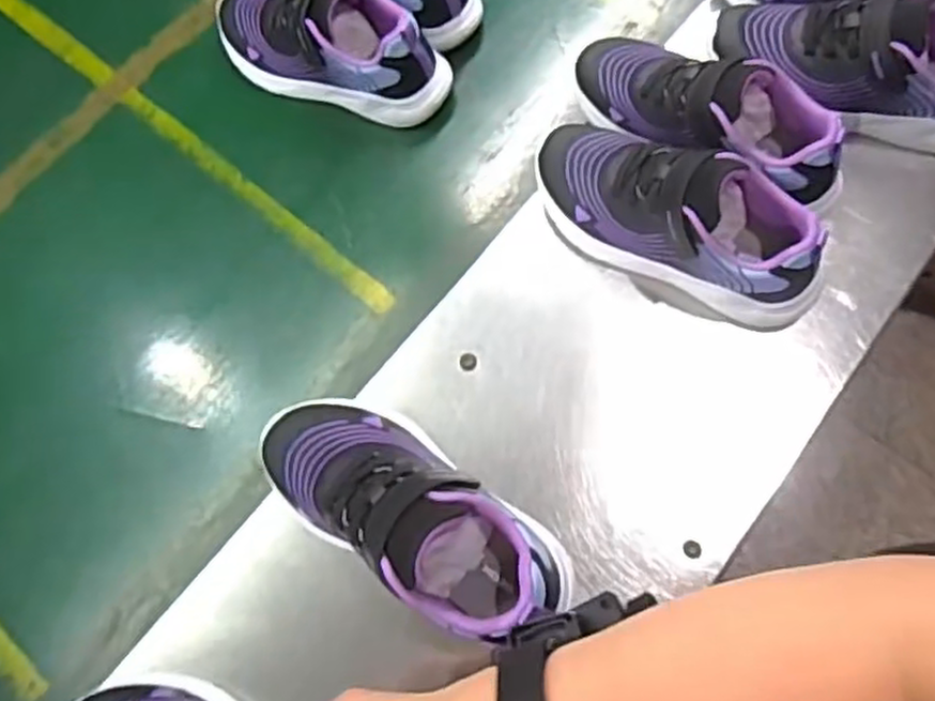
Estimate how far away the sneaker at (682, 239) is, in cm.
55.0
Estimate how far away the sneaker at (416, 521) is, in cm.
47.9
